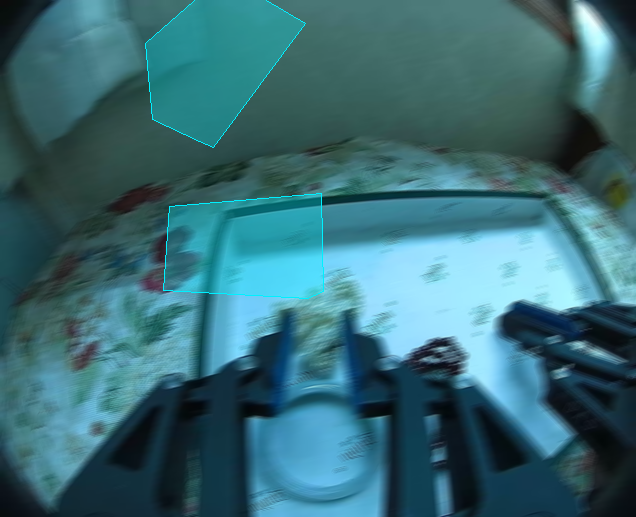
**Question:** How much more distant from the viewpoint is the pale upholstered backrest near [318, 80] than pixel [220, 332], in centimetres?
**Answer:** 15.7 centimeters.

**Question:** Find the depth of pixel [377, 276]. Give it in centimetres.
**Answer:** 16.7 centimeters.

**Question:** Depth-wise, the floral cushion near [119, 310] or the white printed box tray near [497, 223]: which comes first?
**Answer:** The floral cushion.

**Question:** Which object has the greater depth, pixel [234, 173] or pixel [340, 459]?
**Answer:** Pixel [234, 173].

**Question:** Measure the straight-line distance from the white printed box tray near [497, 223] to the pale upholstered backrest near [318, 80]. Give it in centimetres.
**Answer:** 30.0 centimeters.

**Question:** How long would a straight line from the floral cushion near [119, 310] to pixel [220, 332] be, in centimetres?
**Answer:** 11.6 centimeters.

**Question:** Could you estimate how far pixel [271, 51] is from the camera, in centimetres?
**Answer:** 24.3 centimeters.

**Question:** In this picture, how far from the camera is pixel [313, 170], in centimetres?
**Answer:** 26.5 centimeters.

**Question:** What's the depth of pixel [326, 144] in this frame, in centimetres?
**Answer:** 31.3 centimeters.

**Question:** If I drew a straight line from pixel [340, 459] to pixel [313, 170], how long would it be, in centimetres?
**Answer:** 26.5 centimeters.

